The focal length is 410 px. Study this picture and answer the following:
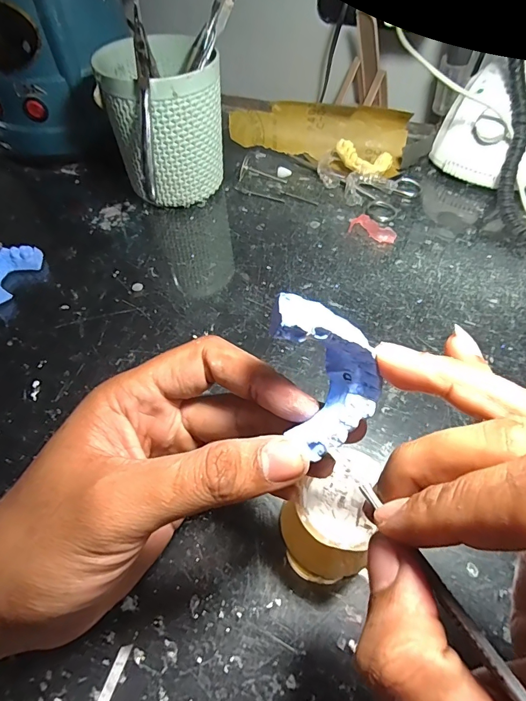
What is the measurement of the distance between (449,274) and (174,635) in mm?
309

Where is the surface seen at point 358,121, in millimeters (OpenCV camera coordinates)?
(97, -233, 414)

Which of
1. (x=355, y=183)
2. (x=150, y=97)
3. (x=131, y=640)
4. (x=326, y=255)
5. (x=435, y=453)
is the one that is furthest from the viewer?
(x=355, y=183)

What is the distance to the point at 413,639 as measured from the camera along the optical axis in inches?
3.75

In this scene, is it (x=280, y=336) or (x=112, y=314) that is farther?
(x=112, y=314)

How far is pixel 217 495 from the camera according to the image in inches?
5.28

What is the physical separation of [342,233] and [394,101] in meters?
0.264

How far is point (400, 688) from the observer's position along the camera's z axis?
92mm

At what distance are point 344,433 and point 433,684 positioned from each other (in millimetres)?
70

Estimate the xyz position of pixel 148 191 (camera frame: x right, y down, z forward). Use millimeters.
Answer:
(-94, -131, 334)

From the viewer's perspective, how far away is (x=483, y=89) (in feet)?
1.229

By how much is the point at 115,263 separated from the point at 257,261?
118 mm

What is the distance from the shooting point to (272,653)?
184 millimetres

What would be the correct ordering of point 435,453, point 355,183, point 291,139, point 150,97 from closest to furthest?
1. point 435,453
2. point 150,97
3. point 355,183
4. point 291,139

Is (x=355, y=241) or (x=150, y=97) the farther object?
(x=355, y=241)

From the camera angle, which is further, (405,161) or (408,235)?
(405,161)

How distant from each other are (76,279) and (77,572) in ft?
0.840

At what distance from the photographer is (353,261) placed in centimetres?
34.2

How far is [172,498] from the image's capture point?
130 mm

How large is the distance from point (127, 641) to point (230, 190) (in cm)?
36.4

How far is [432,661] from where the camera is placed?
0.093m

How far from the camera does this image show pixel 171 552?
0.683 feet

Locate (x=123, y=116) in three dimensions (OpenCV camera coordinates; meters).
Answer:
(-0.109, -0.182, 0.317)
